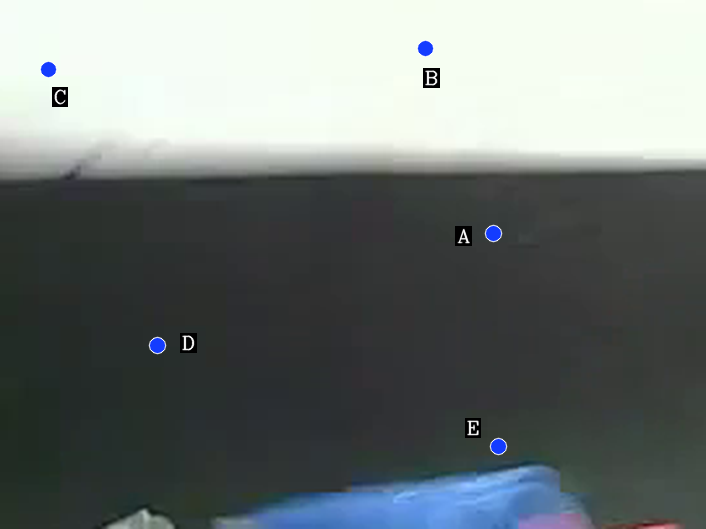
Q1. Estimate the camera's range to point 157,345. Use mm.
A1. 352 millimeters

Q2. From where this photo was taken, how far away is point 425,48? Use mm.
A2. 411 millimeters

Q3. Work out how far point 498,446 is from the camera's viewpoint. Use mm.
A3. 363 millimeters

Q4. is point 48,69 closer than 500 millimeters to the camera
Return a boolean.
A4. true

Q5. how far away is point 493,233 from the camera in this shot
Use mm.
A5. 414 millimeters

